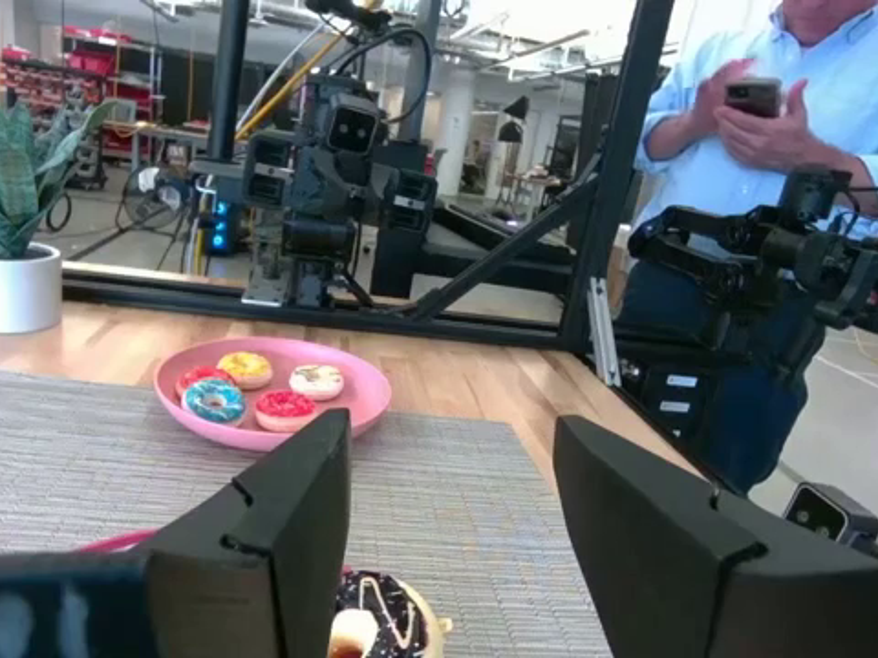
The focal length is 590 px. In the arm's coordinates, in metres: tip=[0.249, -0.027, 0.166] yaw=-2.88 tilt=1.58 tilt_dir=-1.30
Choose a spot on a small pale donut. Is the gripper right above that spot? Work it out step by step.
Small pale donut: at (319, 382)
Where the gripper would land: below the image
Error right in the image ≈ -0.066 m
Error up in the image ≈ 0.398 m
Image right, in the arm's axes = (cos(yaw), sin(yaw)) = (cos(-2.88), sin(-2.88)) = (-0.966, -0.259)
Image up, in the arm's axes = (-sin(yaw), cos(yaw)) = (0.259, -0.966)
Move = error right · image right + error up · image up = -0.066 · (-0.966, -0.259) + 0.398 · (0.259, -0.966) = (0.167, -0.367) m
New position = tip + move = (0.249, -0.027) + (0.167, -0.367) = (0.416, -0.394) m
Distance to move = √(0.167² + (-0.367)²) = 0.403 m
Lined up (within 0.02 m)? 0.403 ≥ 0.02, so no
